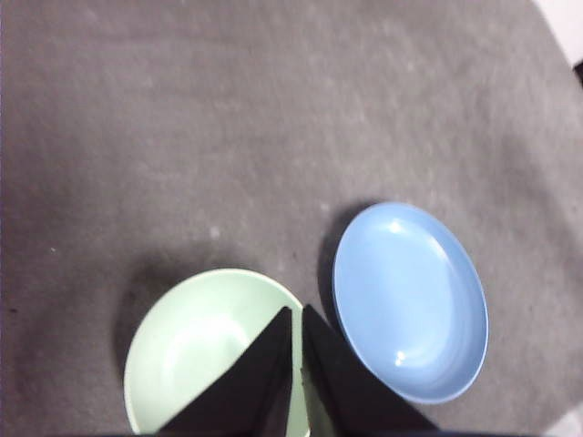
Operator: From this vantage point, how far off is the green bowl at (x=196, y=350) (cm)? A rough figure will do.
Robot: 32 cm
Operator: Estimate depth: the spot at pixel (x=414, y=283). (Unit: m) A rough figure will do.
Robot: 0.45 m
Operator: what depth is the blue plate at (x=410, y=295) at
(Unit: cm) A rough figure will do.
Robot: 44 cm
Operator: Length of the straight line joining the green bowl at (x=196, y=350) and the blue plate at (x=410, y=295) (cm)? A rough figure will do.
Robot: 23 cm
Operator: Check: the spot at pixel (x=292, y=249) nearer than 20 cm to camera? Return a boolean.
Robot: False
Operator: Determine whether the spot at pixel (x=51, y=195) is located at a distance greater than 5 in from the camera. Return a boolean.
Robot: True
